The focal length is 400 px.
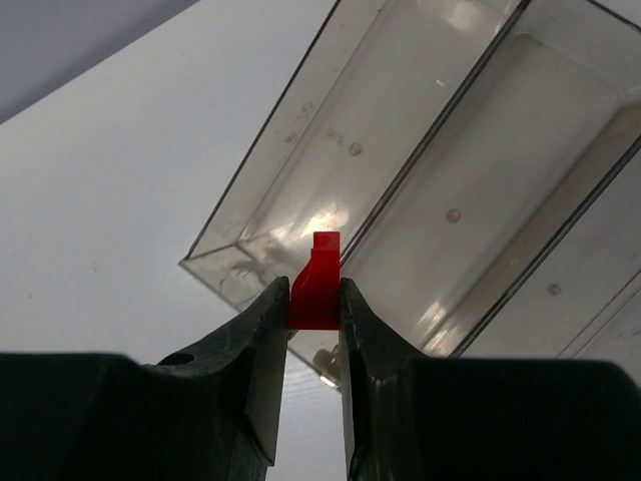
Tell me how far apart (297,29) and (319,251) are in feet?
0.608

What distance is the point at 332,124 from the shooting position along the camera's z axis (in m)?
0.264

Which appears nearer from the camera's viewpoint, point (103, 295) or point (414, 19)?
point (414, 19)

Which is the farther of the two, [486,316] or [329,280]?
[486,316]

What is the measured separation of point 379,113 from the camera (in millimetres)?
256

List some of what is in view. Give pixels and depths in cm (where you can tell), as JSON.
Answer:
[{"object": "clear smoky-grey tray", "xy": [301, 110]}, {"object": "small red lego", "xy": [316, 281], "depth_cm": 14.2}]

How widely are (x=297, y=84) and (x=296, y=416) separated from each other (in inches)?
9.47

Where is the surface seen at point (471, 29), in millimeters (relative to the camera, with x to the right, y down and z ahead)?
(86, -126, 236)

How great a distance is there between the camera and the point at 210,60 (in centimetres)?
27.9

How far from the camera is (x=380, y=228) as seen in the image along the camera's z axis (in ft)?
0.878

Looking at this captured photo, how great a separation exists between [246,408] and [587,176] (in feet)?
0.789

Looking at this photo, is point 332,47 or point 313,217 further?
point 313,217

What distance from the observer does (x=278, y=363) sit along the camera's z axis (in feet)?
0.413

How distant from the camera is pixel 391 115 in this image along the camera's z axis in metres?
0.254

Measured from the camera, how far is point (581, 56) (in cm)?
22.3

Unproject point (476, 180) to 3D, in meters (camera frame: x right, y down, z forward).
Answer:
(0.093, -0.036, 0.248)

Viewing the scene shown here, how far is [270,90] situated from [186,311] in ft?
0.595

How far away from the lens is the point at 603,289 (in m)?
0.241
